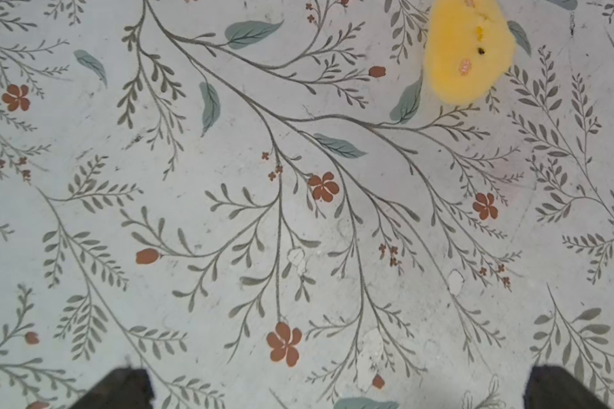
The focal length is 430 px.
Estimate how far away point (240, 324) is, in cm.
21.0
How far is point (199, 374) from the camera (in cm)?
20.4
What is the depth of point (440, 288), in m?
0.223
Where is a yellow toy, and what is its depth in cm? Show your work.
Location: (470, 44)
Edge pixels: (427, 39), (514, 48)
Apparent size = √((514 − 427)² + (48 − 39)²) = 87 px
Actual size ≈ 4.6 cm
Depth = focal length × actual size / apparent size = 430 × 4.6 / 87 = 22.7 cm
